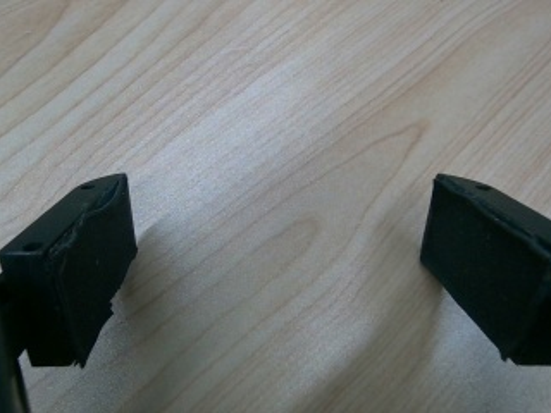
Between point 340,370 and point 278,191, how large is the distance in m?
0.05

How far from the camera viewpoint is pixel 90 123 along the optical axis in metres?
0.12

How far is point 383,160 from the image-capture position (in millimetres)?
116

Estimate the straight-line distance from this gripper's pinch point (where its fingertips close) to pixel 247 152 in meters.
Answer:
0.02

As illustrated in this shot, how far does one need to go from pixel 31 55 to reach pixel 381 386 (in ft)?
0.49

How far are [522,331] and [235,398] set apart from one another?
0.200 feet

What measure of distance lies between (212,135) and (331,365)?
0.242 feet

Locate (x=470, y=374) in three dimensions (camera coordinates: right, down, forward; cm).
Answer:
(4.7, 4.1, 9.3)

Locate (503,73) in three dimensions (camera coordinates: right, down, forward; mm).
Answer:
(79, -46, 134)

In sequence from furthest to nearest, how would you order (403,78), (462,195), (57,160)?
(403,78) → (57,160) → (462,195)

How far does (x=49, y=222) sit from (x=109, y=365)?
1.64 inches

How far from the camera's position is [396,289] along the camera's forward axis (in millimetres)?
100

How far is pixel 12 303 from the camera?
60 mm

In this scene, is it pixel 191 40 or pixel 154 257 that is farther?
pixel 191 40

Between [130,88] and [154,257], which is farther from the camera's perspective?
[130,88]

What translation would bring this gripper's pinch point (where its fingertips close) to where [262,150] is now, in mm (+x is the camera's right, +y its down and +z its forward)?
(-7, -19, 3)

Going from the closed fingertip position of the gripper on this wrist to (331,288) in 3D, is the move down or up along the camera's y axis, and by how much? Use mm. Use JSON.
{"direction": "down", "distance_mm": 19}

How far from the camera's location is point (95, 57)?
12.6 cm

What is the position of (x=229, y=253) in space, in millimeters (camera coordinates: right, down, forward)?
(-13, 13, 101)

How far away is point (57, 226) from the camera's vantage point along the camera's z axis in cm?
6.6

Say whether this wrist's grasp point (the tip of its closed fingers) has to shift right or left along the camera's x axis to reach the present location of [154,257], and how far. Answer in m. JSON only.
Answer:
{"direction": "left", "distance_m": 0.036}

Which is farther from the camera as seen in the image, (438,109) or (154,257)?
(438,109)

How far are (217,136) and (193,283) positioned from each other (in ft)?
0.15

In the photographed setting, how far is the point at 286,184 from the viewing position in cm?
11.1

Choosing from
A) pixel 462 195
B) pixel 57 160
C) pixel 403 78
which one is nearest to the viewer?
pixel 462 195

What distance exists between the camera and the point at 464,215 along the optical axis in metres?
0.08

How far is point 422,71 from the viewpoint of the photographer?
0.433 ft
